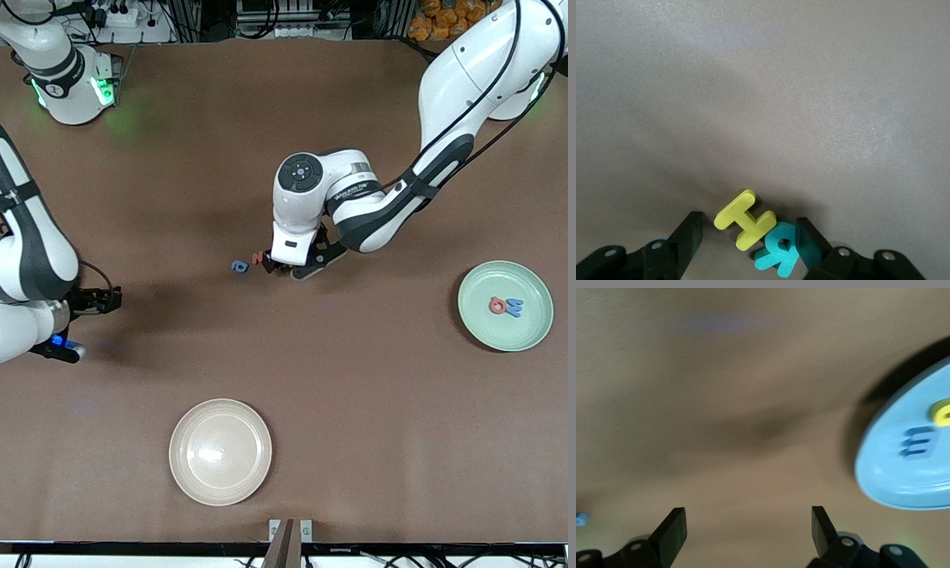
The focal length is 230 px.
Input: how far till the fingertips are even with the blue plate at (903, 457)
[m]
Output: 0.058
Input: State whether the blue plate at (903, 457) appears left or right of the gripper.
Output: right
